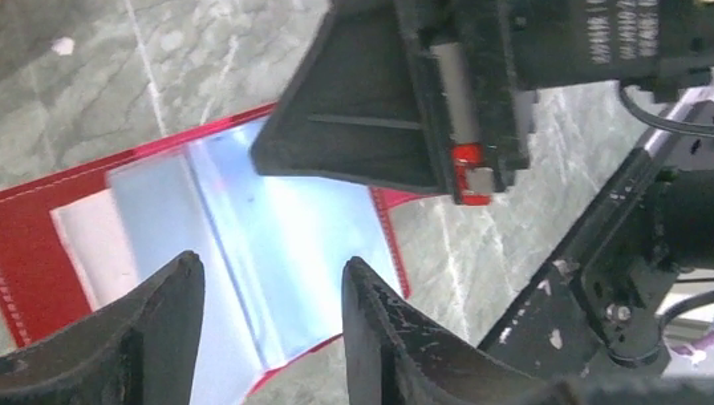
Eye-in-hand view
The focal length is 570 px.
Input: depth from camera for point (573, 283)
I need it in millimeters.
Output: Approx. 345 mm.
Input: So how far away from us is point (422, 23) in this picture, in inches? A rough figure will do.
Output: Approx. 6 in.
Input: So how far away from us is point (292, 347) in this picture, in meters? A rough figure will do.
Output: Approx. 0.23 m.
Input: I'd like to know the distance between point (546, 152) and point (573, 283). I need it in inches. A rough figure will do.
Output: Approx. 3 in.
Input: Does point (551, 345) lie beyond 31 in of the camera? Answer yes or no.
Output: No.
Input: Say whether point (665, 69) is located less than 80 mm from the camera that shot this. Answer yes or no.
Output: No.
